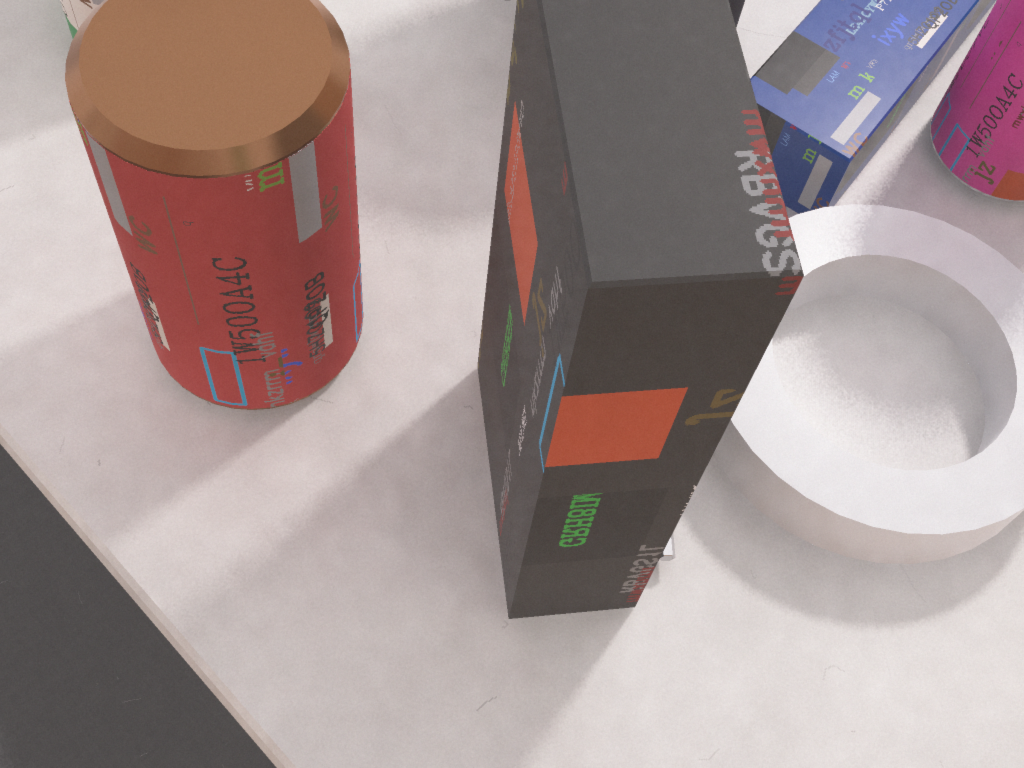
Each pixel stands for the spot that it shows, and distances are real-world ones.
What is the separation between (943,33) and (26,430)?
33.0 centimetres

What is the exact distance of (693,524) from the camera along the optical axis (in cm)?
37.6

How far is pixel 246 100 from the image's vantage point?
0.285 m

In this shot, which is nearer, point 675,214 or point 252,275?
point 675,214

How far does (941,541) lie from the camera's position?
360 millimetres

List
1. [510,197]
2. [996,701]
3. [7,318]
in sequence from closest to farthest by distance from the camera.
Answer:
1. [510,197]
2. [996,701]
3. [7,318]

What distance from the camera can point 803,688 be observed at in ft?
1.163

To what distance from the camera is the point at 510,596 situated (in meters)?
0.348

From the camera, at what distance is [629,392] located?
0.240m

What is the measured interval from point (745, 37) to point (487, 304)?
0.188m

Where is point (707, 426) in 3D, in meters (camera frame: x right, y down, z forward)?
(0.040, 0.009, 0.258)

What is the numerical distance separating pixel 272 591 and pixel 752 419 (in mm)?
148

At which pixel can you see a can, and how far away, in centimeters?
[228,186], 28.3 centimeters

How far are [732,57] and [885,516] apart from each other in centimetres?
17.2

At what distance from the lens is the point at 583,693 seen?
0.349 m

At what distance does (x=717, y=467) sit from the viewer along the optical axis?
15.19 inches

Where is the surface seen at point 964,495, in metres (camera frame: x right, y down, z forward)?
(0.131, 0.032, 0.361)

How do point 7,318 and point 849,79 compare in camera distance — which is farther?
point 849,79
